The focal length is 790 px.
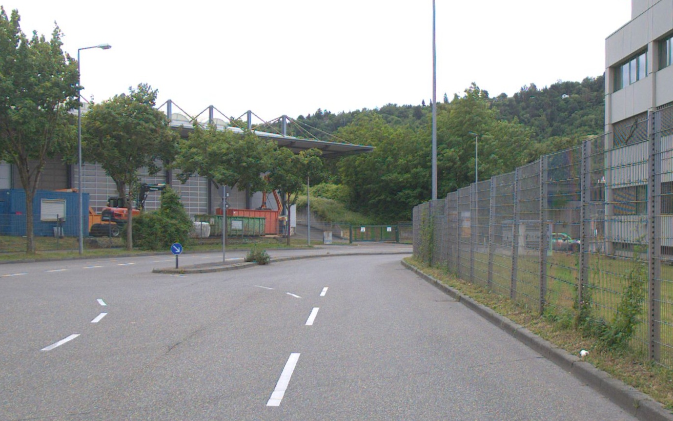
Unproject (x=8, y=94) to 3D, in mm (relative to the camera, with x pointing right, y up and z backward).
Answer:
(-15582, 5276, -38313)

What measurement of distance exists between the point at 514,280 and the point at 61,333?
830 centimetres

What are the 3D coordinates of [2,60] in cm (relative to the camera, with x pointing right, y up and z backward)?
(-1667, 710, -4024)

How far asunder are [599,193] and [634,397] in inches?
142

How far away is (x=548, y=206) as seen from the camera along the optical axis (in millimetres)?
12402

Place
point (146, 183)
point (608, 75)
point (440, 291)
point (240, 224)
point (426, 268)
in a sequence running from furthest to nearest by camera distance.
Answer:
1. point (240, 224)
2. point (146, 183)
3. point (608, 75)
4. point (426, 268)
5. point (440, 291)

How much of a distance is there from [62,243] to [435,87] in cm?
3190

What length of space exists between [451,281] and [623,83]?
33.3 metres

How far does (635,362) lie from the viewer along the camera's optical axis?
7.95 m

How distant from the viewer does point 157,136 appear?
51.6 meters

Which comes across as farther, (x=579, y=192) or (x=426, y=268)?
(x=426, y=268)

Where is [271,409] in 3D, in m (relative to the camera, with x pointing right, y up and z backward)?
(-0.57, -1.66, -6.90)

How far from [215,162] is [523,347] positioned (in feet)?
164

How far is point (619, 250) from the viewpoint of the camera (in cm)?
912

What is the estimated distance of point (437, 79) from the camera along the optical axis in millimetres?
30450

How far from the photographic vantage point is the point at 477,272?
64.1 feet

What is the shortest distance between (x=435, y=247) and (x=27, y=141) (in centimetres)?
2362

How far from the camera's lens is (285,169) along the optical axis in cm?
6592

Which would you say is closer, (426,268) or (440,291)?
(440,291)

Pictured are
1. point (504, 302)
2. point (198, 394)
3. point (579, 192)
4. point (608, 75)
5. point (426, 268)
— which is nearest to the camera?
point (198, 394)

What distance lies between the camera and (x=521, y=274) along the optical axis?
14.7 m

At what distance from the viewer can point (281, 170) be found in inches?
2588

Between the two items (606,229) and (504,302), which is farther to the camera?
(504,302)
